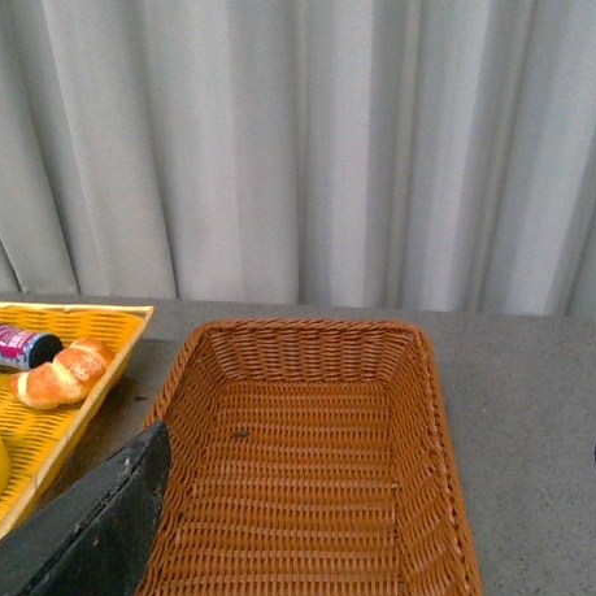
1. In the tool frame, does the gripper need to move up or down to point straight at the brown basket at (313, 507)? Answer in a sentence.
For pointing at the brown basket at (313, 507), the required vertical shift in the gripper frame is down.
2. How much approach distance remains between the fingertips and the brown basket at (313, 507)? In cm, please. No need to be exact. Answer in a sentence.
Along the gripper's pointing direction, the brown basket at (313, 507) lies ahead of the fingertips by 20 cm.
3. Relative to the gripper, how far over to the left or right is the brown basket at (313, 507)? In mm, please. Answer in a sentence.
Measured sideways from the fingers, the position of the brown basket at (313, 507) is 22 mm to the left.
